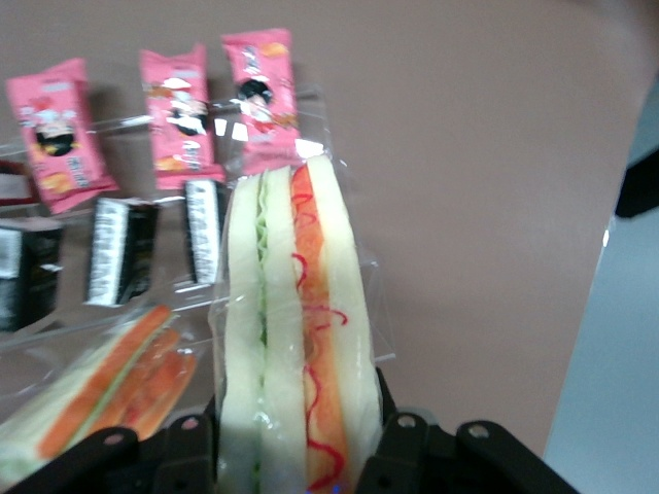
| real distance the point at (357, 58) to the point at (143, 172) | 10.0 inches. |
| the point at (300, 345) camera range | 5.2 inches. |
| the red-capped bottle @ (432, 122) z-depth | Red-capped bottle not visible. |
